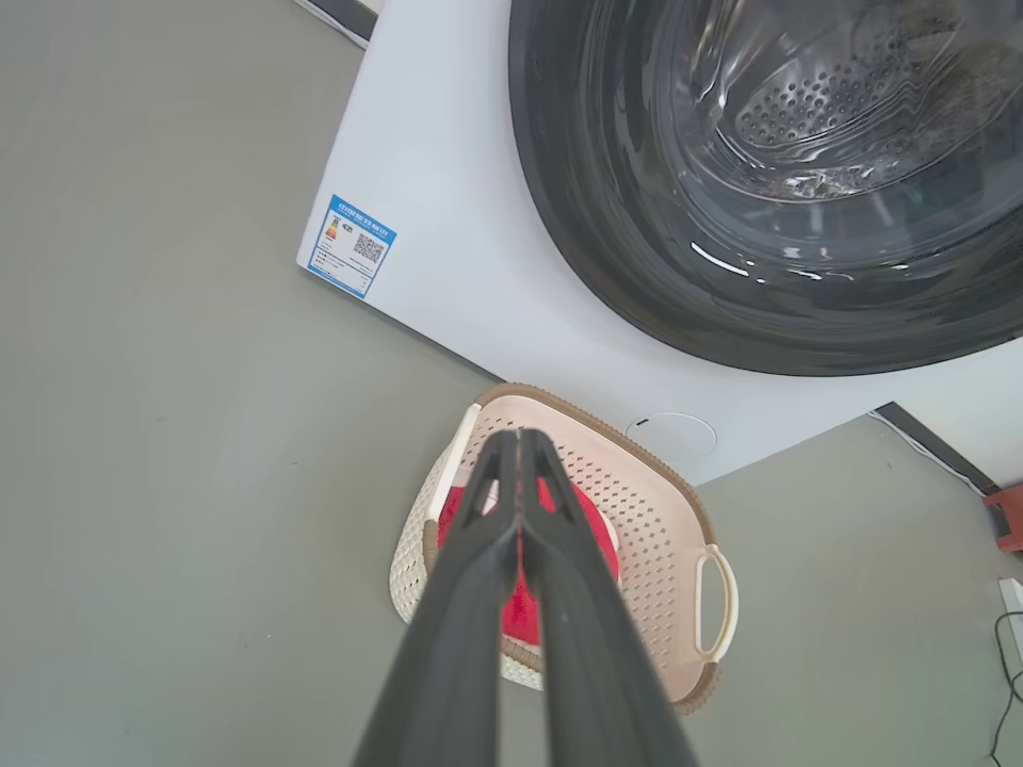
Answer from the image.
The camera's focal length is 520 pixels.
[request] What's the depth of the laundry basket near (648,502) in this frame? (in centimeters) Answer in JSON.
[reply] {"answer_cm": 56.6}
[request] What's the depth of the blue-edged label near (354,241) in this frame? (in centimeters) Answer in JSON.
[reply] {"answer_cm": 52.6}
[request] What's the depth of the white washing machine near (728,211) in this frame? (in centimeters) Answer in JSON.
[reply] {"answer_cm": 43.1}
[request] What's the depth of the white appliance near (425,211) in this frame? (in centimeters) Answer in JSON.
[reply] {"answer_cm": 48.2}
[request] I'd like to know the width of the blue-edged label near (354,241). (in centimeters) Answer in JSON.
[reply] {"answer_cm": 6.8}
